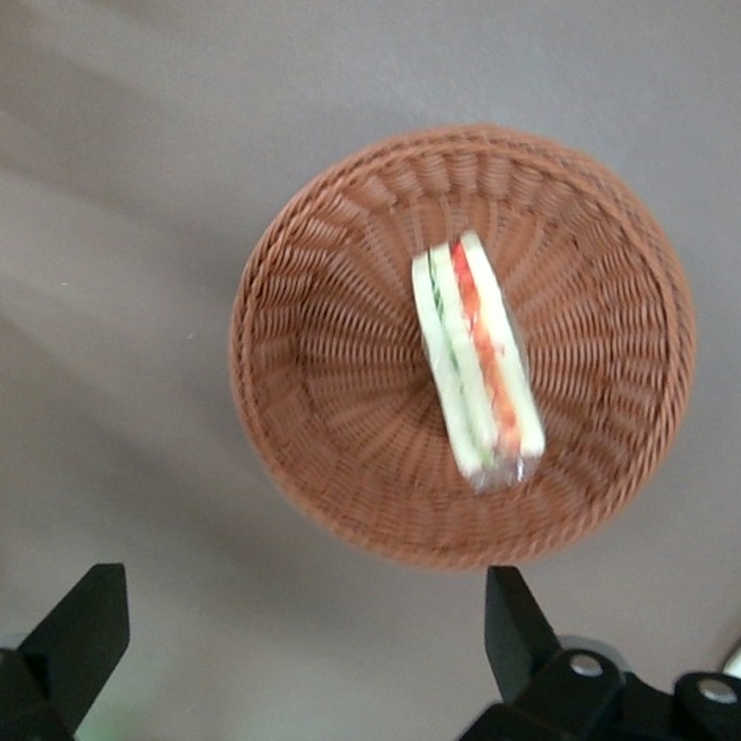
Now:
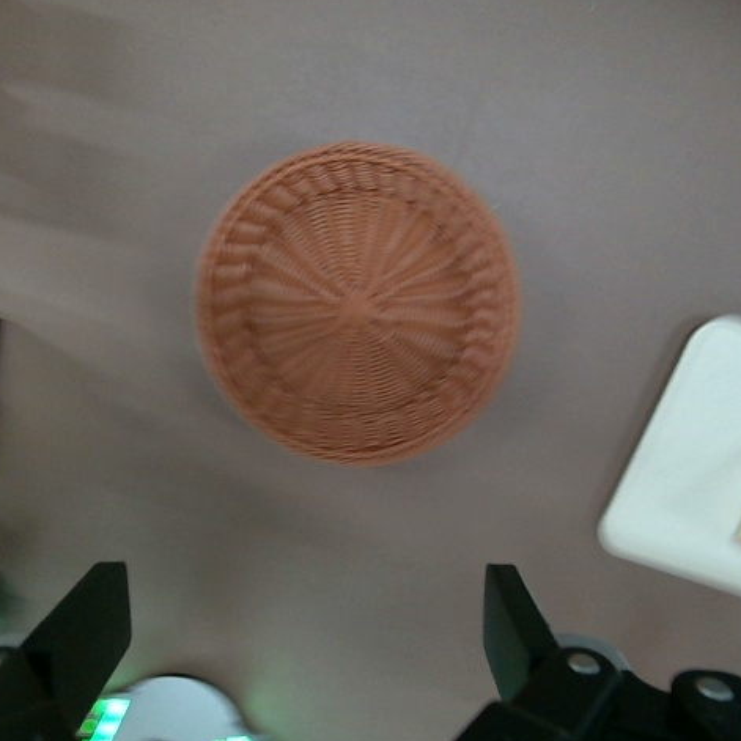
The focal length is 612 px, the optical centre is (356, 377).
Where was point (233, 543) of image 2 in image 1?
[237, 621]
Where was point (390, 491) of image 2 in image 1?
[450, 591]
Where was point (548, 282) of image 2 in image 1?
[718, 358]
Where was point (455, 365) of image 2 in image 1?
[572, 451]
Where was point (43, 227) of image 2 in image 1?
[40, 186]
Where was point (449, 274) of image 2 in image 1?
[586, 330]
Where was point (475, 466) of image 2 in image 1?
[568, 578]
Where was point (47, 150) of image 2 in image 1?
[57, 81]
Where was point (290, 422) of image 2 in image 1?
[336, 495]
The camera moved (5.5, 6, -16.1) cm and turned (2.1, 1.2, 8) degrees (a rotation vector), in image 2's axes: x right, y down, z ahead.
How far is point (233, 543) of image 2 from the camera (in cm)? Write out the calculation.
Match in image 1: (237, 621)
Lens distortion: small
With the camera's turn undone = (237, 621) rotated by (-2.1, -1.2, -8) degrees = (259, 664)
Disparity in y = 664 - 543 = 121 px
Pixels from centre = 664 - 377 = 287 px
Depth = (focal length · move down - pixels from centre · move ahead) / disparity = (612 · 6 - 287 · (-16.1)) / 121 = (3672 - (-4620.7)) / 121 = 8292.7 / 121 = 68.5 cm
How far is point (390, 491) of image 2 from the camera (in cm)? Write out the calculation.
Match in image 1: (450, 591)
Lens distortion: small
With the camera's turn undone = (450, 591) rotated by (-2.1, -1.2, -8) degrees = (469, 601)
Disparity in y = 601 - 491 = 110 px
Pixels from centre = 601 - 377 = 224 px
Depth = (focal length · move down - pixels from centre · move ahead) / disparity = (612 · 6 - 224 · (-16.1)) / 110 = (3672 - (-3606.4)) / 110 = 7278.4 / 110 = 66.2 cm
